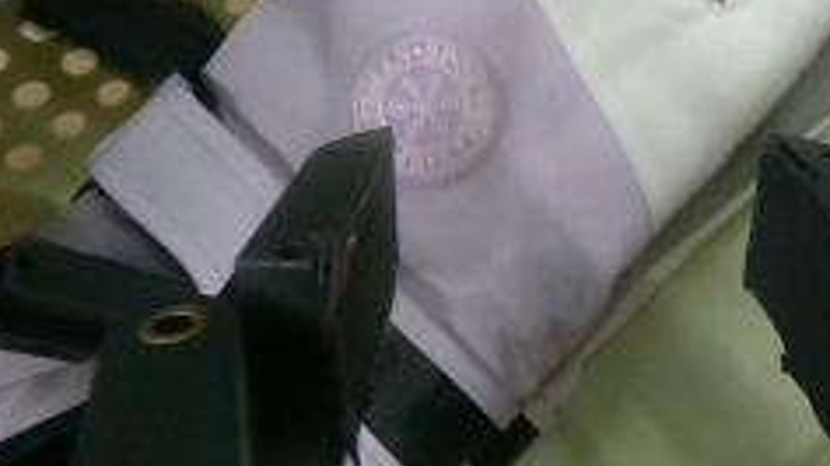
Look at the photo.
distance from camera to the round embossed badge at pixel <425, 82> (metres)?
0.146 metres
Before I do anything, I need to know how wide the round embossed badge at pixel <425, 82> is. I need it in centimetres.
2.8 centimetres
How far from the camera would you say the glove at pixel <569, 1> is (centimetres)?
15.2 centimetres
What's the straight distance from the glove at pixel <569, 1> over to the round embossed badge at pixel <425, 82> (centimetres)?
3.3 centimetres
